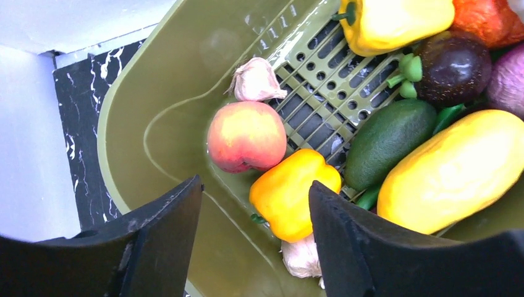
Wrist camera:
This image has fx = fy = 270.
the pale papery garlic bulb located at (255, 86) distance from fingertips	143 mm
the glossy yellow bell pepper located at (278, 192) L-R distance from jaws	right by 21 mm
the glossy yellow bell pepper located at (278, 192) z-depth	239 mm
